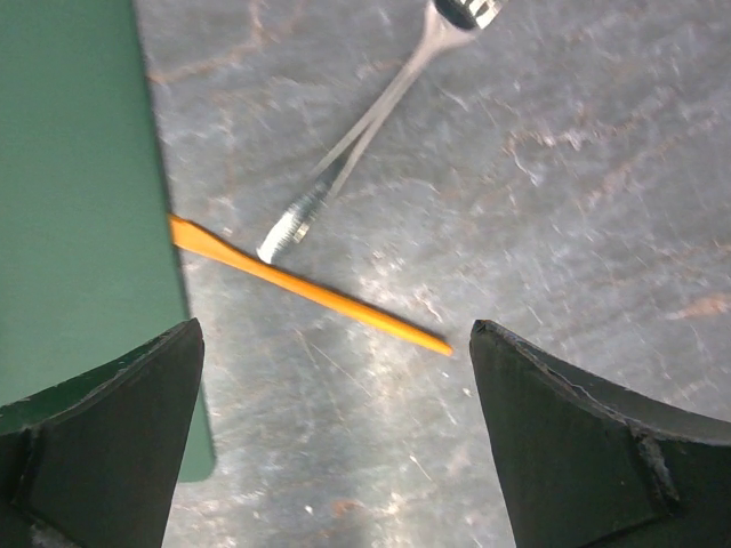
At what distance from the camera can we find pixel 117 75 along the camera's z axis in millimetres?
225

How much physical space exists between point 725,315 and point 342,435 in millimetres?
225

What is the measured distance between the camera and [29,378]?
0.873 feet

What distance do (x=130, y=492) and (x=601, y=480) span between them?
8.6 cm

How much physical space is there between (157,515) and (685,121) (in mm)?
279

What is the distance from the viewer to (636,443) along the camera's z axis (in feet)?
0.22

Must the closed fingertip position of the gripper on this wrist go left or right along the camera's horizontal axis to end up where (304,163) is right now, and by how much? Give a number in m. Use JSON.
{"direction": "left", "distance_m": 0.021}

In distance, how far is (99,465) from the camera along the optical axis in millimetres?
83

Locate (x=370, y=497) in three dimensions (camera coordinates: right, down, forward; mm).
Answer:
(3, 138, 305)

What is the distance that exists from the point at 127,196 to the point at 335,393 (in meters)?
0.15

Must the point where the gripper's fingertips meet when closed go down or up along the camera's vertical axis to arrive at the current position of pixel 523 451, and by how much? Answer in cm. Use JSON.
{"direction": "down", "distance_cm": 2.2}

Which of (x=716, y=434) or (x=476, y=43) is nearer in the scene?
(x=716, y=434)

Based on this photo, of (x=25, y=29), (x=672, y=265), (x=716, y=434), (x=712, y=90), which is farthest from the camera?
(x=672, y=265)

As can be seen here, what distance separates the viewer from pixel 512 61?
23.5 centimetres

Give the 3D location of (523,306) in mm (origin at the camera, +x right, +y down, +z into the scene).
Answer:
(86, 18, 273)

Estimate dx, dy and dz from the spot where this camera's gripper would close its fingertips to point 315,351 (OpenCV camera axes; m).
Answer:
(-0.019, 0.026, 0.124)

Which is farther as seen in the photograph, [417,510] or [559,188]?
[417,510]

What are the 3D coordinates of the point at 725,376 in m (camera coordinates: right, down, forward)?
(0.208, 0.059, 0.293)

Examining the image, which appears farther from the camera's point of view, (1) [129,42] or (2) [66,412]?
(1) [129,42]

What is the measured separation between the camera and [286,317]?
10.49 inches

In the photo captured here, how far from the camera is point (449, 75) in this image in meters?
0.23

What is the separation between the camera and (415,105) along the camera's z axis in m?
0.24

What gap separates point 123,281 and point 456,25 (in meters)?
0.21

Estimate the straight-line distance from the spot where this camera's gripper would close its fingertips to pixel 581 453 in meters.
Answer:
0.08

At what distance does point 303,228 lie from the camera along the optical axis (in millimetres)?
252

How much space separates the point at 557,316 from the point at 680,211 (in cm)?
8.1

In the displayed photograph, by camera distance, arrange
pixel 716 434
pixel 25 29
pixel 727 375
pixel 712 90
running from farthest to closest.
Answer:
pixel 727 375 > pixel 712 90 > pixel 25 29 > pixel 716 434
